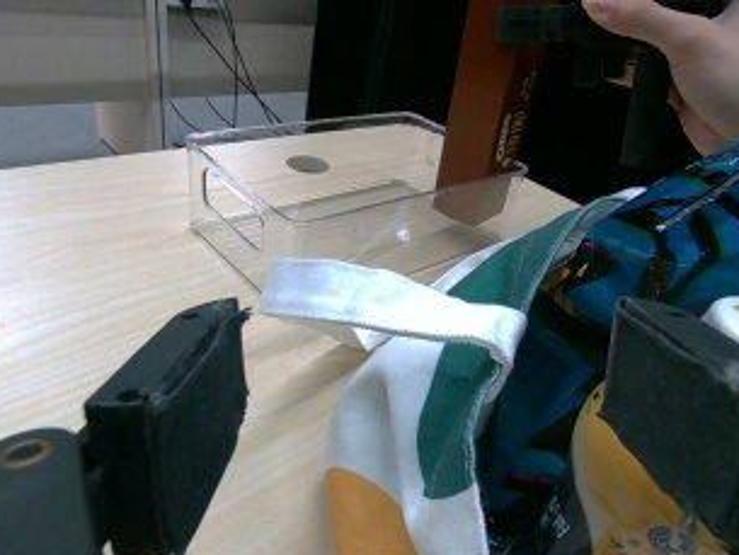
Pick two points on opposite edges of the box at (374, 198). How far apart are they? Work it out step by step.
Physical size: about 27.1 cm
Opposite edges: (192, 206), (514, 192)
Size in pixels = sqrt((514 - 192)^2 + (206 - 192)^2) = 322 px
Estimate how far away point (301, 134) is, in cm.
47.6
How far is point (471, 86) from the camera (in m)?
0.42
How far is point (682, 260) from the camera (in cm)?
14.5
